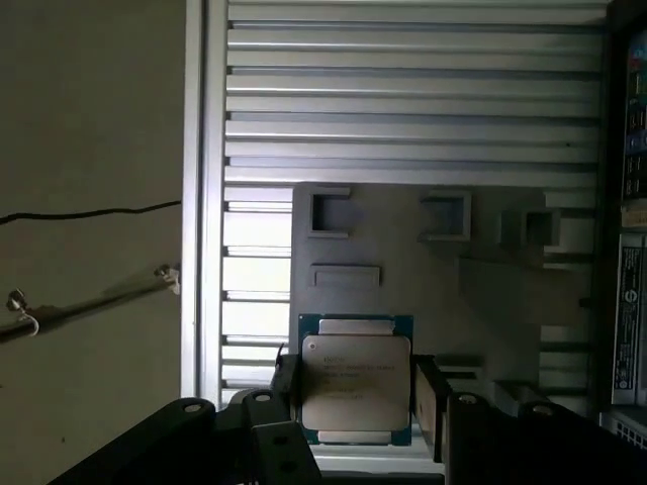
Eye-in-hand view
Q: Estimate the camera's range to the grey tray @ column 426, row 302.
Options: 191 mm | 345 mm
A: 345 mm
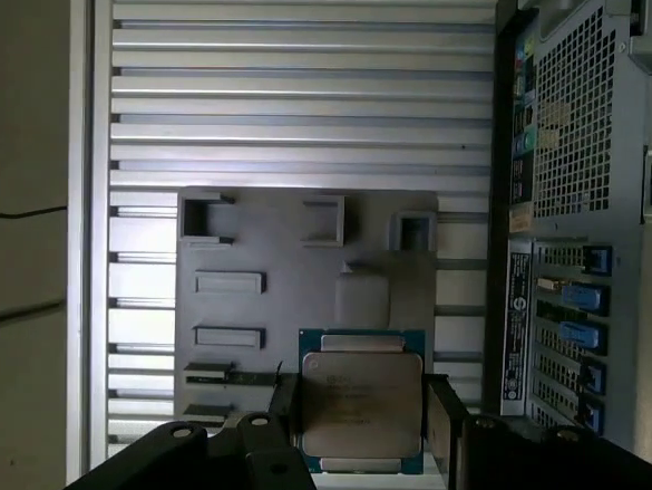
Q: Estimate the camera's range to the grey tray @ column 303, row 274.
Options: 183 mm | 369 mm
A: 369 mm
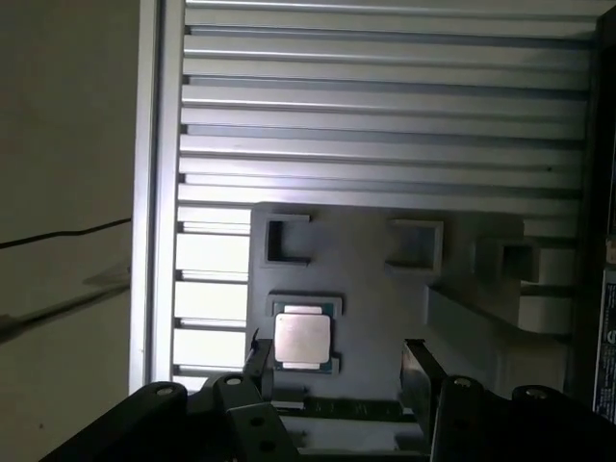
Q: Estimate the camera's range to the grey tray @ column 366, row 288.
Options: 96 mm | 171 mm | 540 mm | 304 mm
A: 304 mm
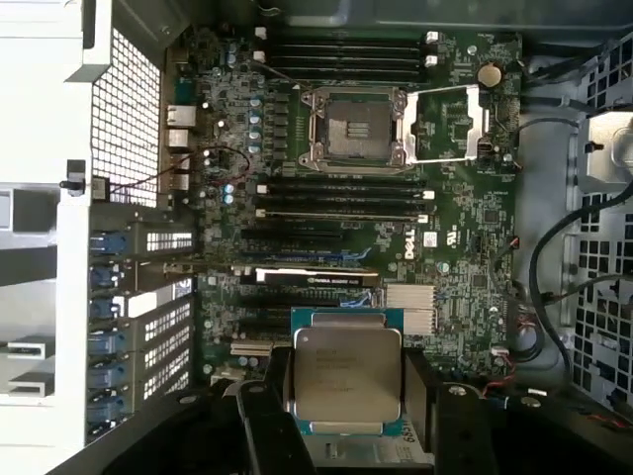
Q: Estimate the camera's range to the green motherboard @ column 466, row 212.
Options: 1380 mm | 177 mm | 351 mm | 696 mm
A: 351 mm
